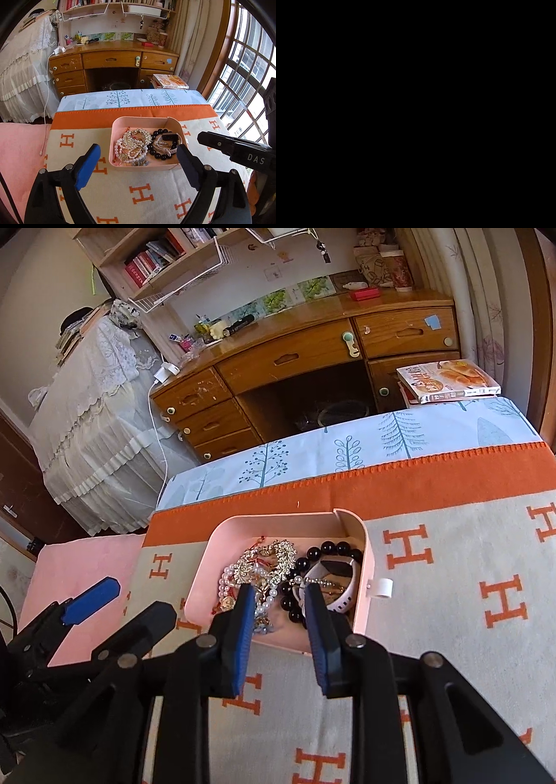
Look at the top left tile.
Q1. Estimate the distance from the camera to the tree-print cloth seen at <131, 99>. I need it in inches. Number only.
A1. 15.3

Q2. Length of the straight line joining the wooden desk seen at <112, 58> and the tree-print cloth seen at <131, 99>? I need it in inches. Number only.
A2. 22.7

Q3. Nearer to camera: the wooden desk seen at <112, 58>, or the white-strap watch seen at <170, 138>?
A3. white-strap watch

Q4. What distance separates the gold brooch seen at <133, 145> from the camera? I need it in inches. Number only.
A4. 9.8

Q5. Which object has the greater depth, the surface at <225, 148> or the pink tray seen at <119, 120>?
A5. pink tray seen at <119, 120>

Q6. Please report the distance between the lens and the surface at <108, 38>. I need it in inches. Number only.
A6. 39.4

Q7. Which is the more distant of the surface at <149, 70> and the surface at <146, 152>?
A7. surface at <149, 70>

